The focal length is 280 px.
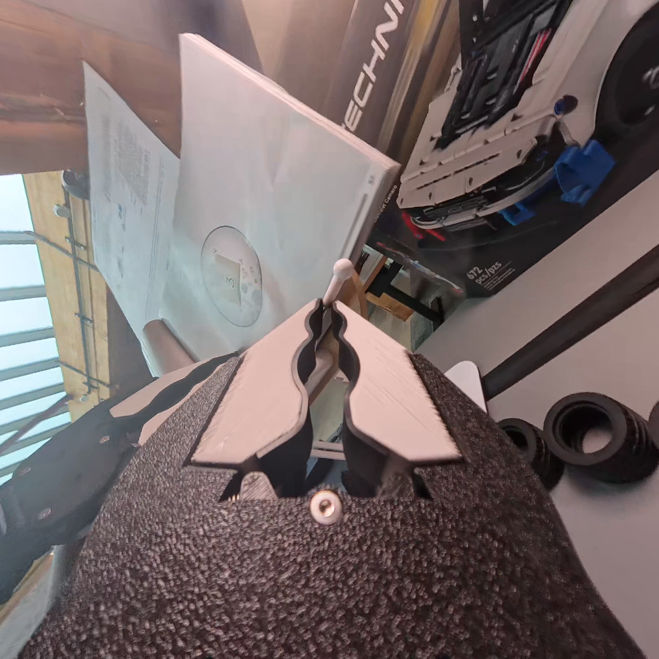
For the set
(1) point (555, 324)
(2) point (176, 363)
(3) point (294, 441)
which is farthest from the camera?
(2) point (176, 363)

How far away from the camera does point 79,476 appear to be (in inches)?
6.43

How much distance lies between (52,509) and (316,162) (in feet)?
0.765

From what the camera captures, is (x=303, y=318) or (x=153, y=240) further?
(x=153, y=240)

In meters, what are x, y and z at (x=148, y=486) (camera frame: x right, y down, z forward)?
(-0.038, 0.033, 0.059)

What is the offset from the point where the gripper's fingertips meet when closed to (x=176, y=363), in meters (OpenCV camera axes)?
(-0.162, 0.051, 0.140)

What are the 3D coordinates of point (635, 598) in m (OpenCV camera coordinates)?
(0.133, 0.117, 0.120)

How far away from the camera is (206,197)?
0.224 m

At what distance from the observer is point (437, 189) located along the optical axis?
266mm

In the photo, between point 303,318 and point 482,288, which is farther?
point 482,288

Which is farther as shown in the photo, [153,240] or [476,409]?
[153,240]

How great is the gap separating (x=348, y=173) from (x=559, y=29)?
0.622 feet

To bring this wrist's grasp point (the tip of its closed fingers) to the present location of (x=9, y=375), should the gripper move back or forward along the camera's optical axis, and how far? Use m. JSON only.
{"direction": "forward", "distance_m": 3.843}

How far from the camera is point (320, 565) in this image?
0.045 meters

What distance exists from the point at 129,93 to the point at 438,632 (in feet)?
6.938

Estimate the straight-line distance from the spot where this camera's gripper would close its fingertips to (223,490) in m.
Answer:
0.108

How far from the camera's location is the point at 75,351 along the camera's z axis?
13.994 ft

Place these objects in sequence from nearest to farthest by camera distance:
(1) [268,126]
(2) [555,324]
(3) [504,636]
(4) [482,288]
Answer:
(3) [504,636], (1) [268,126], (2) [555,324], (4) [482,288]

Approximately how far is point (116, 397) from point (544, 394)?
0.328 m

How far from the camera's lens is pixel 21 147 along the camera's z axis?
176.2 cm

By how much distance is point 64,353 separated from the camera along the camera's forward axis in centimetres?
436.6

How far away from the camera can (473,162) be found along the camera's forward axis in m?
0.242

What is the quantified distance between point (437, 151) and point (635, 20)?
0.401 feet

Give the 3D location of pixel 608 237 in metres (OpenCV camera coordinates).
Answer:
(0.228, -0.075, 0.227)

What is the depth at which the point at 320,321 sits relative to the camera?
0.426 ft

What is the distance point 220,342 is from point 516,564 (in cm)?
26.0

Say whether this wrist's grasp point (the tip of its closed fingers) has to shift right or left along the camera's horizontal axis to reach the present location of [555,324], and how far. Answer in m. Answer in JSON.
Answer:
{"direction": "right", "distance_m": 0.189}
